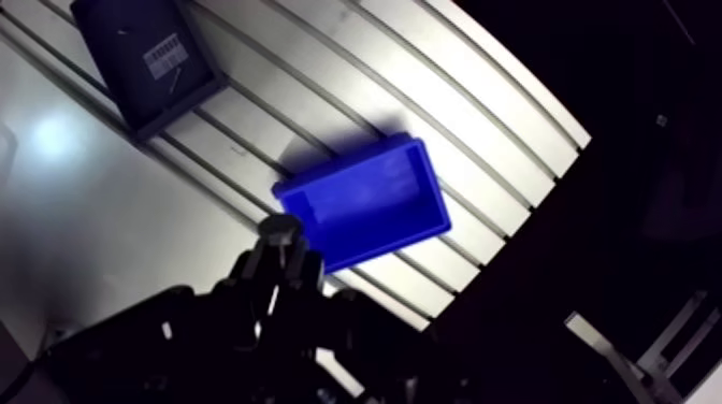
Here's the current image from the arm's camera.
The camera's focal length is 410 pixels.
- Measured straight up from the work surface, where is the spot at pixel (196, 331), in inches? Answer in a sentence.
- Relative to the work surface, the height of the spot at pixel (196, 331) is 14.8 in.
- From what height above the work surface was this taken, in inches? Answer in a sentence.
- The camera is 18.2 in above the work surface.
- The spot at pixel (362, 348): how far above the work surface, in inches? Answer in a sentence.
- The spot at pixel (362, 348) is 14.4 in above the work surface.
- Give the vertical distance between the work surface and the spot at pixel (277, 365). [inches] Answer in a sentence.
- The spot at pixel (277, 365) is 15.2 in above the work surface.
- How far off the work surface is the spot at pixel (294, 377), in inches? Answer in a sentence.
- Measured up from the work surface, the spot at pixel (294, 377) is at 15.4 in.
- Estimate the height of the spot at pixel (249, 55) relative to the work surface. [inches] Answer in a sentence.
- Measured up from the work surface, the spot at pixel (249, 55) is at 0.0 in.
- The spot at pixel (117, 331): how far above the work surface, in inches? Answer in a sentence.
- The spot at pixel (117, 331) is 14.7 in above the work surface.
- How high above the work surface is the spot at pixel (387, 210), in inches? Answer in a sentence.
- Measured up from the work surface, the spot at pixel (387, 210) is at 0.0 in.
